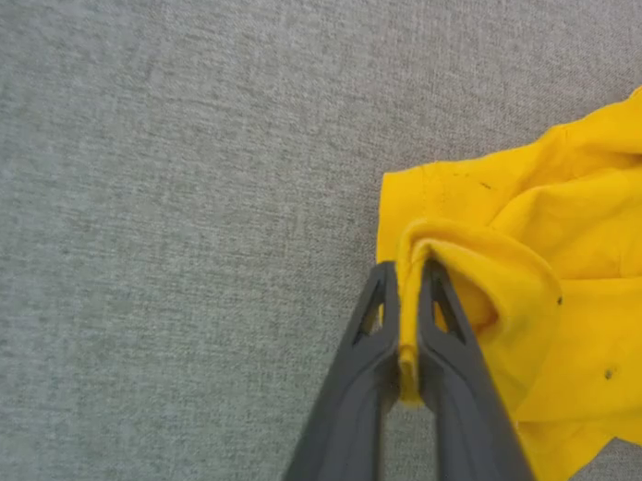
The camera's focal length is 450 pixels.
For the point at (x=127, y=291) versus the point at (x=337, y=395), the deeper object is the point at (x=127, y=291).
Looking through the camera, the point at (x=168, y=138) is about 137 millimetres away.
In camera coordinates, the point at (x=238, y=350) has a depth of 137 millimetres.
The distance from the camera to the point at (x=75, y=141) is 134 millimetres.
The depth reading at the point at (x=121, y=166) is 135 millimetres.
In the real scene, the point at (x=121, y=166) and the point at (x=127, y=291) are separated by 33 millimetres, point to point.
